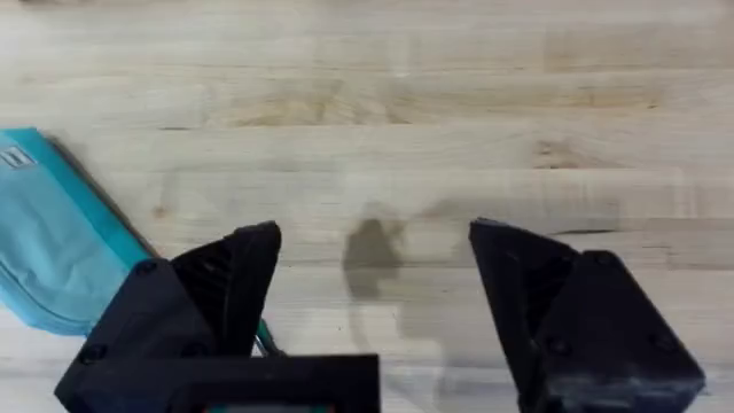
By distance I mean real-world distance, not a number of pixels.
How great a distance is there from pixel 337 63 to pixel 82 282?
294 millimetres

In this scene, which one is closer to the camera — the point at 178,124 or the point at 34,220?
the point at 34,220

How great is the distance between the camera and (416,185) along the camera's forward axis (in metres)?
0.392

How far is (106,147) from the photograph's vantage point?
16.71 inches

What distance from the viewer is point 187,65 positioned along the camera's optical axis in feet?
1.393

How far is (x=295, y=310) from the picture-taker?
0.392 meters

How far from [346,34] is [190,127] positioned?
7.09 inches

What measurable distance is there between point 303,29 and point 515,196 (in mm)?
262

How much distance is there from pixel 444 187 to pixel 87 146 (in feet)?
1.184

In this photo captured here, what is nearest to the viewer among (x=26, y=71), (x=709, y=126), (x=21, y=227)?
(x=21, y=227)

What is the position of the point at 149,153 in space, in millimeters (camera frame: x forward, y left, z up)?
(420, 222, 47)

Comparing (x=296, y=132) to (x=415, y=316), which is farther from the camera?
(x=296, y=132)

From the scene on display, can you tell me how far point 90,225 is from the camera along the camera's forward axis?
378mm

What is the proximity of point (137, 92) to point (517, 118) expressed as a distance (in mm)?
378

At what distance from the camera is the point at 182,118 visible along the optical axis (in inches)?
16.52

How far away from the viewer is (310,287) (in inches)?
15.45

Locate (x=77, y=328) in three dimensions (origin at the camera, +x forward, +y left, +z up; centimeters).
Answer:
(32.4, 22.7, -9.9)

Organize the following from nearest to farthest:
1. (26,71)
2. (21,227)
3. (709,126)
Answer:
1. (21,227)
2. (709,126)
3. (26,71)

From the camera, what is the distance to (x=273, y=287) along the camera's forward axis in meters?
0.394

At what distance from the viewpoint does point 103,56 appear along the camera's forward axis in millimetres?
434

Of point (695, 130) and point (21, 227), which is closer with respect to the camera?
point (21, 227)

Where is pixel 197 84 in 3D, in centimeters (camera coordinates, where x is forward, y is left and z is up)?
(42.2, 17.5, 11.7)

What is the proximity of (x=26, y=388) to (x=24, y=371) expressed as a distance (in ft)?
0.054
